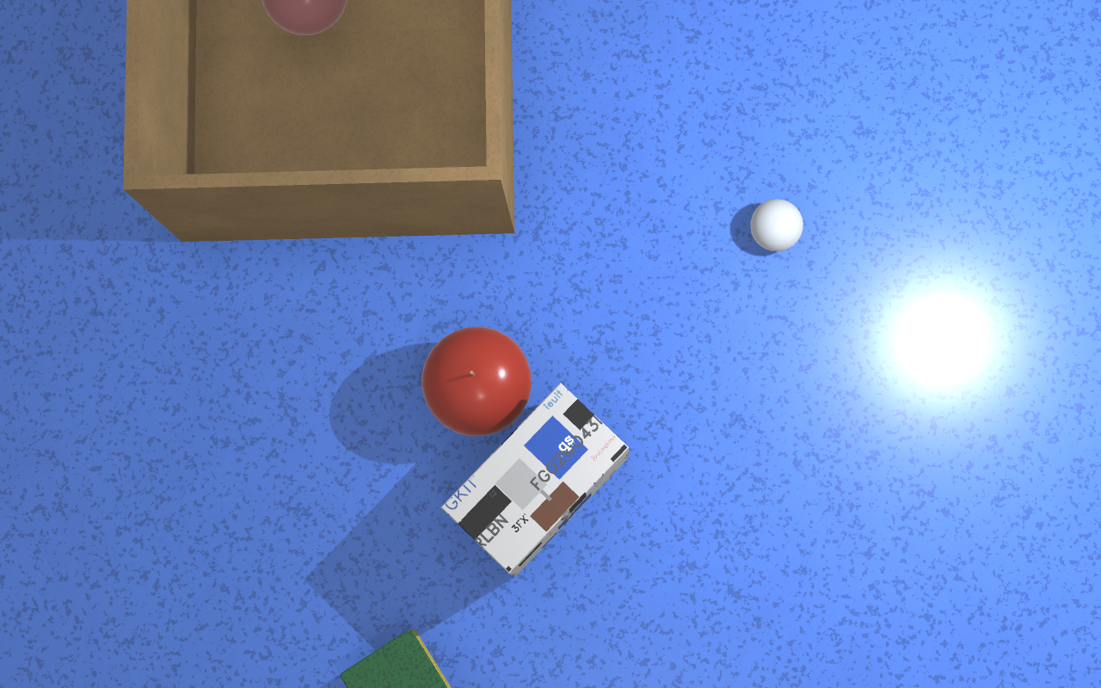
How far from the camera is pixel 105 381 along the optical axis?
1395mm

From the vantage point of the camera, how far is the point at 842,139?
140.3 centimetres

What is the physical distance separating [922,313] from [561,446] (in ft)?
1.00

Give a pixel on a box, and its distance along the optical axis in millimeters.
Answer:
(537,480), 1288 millimeters

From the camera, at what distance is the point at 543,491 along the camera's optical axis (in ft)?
4.22

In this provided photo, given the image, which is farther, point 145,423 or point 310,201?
point 145,423

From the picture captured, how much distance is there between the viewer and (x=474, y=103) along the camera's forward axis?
141.5 cm

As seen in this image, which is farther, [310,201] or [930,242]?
[930,242]

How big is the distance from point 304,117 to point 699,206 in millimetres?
318

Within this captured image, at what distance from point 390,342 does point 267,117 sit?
0.20 m

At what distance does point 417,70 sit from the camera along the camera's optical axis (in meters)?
1.42

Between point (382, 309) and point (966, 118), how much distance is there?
0.48 metres

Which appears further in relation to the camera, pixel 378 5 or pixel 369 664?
pixel 378 5

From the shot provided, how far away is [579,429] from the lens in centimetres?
129.2

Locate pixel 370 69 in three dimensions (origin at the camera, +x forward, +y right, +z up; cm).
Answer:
(142.3, -14.2, 21.6)

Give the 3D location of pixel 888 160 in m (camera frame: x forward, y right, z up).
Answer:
(1.399, 0.261, 0.142)

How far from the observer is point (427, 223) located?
1360mm

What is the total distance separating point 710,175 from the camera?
4.601 feet
